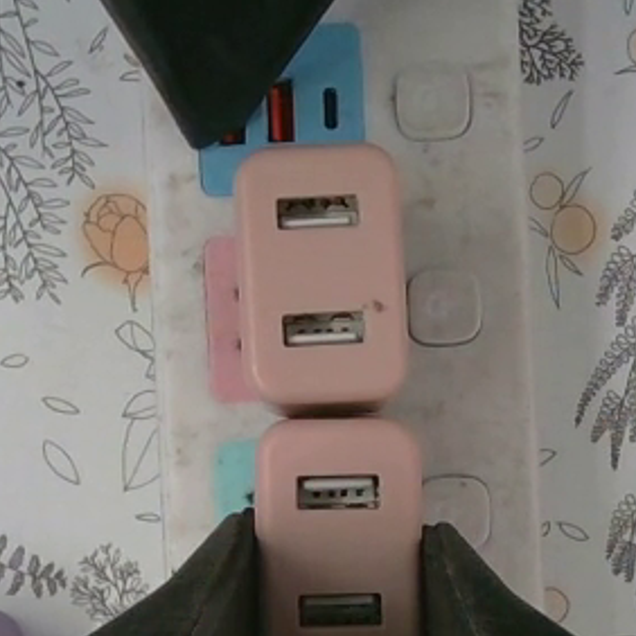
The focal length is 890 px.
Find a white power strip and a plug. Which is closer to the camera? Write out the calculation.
White power strip: pixel (436, 23), depth ≈ 18.0 cm
Plug: pixel (321, 246), depth ≈ 13.6 cm
Comparison: 13.6 < 18.0
Answer: plug
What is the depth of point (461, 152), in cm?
18.0
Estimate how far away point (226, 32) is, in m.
0.15
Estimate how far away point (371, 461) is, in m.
0.14
